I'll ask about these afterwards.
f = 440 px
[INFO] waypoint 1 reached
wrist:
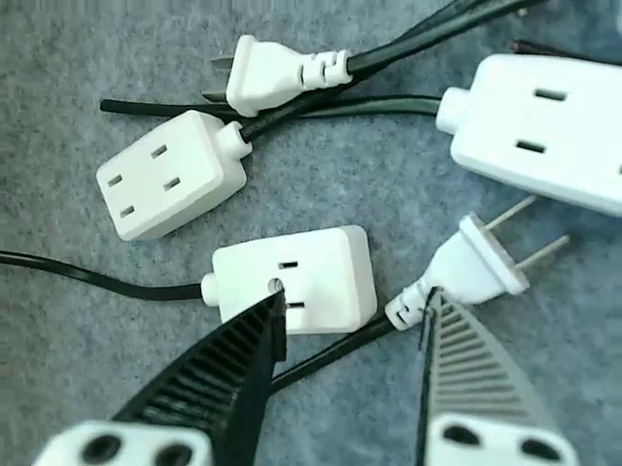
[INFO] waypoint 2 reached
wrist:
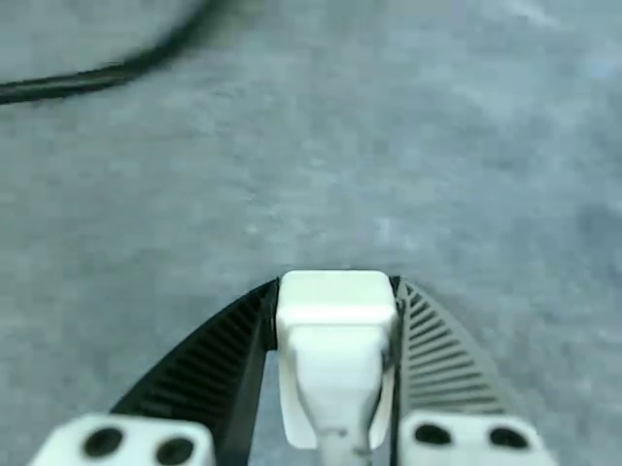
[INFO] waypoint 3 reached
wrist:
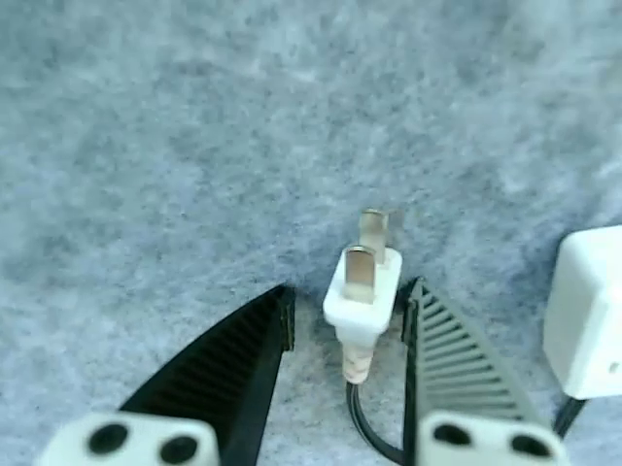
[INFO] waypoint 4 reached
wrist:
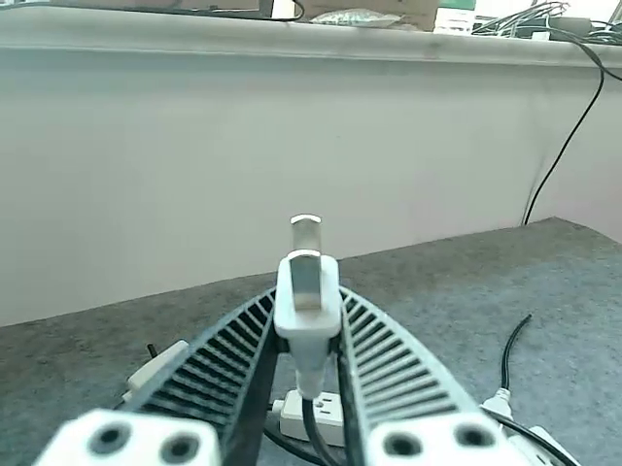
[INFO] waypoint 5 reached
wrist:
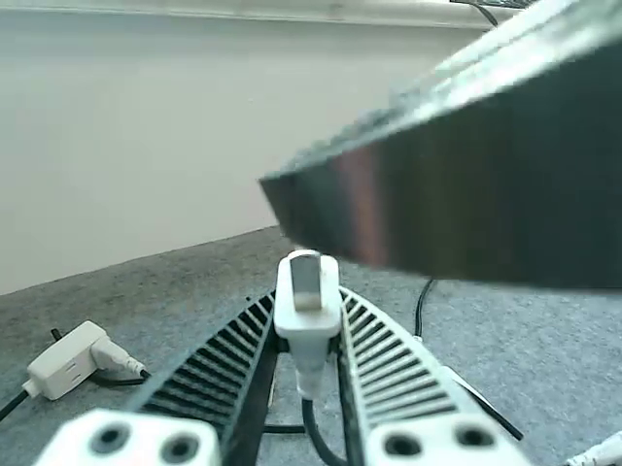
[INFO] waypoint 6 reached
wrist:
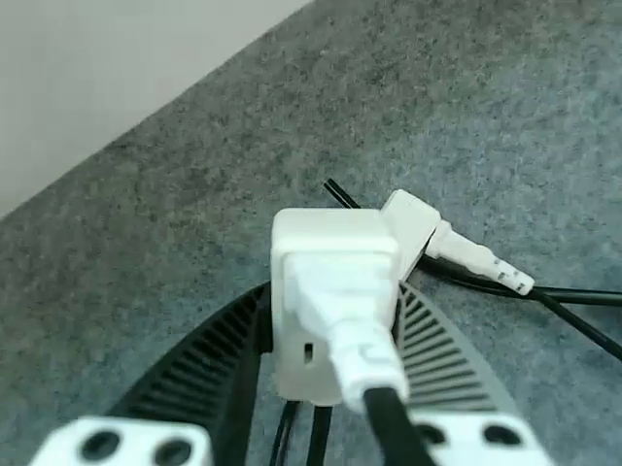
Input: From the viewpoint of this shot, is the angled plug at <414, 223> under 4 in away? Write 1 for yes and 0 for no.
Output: 0
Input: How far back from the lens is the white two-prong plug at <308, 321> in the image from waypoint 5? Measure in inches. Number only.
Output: 4.3
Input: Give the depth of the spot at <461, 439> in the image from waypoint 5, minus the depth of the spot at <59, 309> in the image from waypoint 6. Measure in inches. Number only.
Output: -7.2
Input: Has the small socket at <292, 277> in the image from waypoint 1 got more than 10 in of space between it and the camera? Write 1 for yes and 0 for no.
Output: 0
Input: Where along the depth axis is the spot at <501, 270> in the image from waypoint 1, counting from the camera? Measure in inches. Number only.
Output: 5.0
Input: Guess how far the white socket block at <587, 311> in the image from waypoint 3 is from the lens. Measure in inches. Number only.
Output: 4.5
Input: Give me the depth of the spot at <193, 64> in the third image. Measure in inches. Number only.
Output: 3.9
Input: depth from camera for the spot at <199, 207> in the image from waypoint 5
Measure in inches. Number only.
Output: 20.3
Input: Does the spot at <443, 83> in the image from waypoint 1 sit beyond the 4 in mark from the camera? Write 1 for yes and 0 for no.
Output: 1
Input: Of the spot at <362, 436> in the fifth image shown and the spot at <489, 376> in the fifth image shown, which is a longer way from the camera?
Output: spot at <489, 376> in the fifth image shown
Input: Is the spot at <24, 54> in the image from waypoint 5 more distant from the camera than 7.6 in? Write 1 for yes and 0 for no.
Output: 1
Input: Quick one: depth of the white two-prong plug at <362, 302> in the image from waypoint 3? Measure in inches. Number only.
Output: 4.4
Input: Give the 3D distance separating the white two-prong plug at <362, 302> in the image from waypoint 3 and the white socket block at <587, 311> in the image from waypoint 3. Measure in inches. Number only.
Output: 2.3
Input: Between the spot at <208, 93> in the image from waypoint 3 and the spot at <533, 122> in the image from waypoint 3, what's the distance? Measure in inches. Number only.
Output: 3.0
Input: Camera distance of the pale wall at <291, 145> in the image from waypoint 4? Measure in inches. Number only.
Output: 19.7
